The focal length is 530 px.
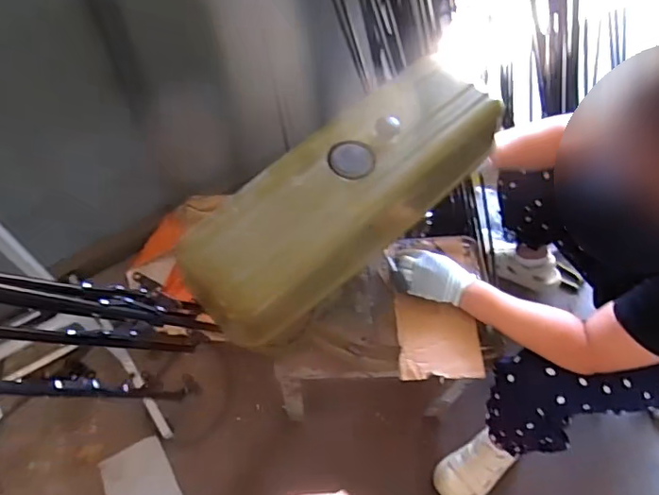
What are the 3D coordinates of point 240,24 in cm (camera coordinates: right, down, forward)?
(-19.2, -48.0, 114.0)

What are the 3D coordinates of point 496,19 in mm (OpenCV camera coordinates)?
(448, -613, 1426)

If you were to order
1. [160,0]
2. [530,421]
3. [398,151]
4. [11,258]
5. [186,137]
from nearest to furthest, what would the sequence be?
1. [398,151]
2. [11,258]
3. [530,421]
4. [160,0]
5. [186,137]

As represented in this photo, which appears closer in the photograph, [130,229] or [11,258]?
[11,258]

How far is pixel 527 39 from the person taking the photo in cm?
139.2

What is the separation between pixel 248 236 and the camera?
1.891 ft

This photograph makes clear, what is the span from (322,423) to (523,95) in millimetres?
1024

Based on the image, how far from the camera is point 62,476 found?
123.9cm

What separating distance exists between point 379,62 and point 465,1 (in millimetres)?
487

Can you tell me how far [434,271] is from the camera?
0.939 metres

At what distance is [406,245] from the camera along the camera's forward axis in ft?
3.386

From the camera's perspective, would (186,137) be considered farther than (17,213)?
Yes

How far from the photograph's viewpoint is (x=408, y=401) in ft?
4.265

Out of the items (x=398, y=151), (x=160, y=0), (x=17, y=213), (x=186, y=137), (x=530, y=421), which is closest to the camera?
(x=398, y=151)

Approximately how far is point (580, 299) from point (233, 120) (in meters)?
1.078

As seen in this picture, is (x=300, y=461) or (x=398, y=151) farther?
(x=300, y=461)

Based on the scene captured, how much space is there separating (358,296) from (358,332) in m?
0.067

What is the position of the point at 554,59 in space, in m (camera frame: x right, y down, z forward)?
(0.583, -0.488, 1.372)

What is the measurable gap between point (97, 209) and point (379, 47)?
30.92 inches

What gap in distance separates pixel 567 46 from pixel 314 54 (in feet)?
2.206

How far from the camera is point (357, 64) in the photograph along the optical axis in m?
1.182

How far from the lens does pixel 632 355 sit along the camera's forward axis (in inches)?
32.58

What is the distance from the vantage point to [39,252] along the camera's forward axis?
1.268 meters
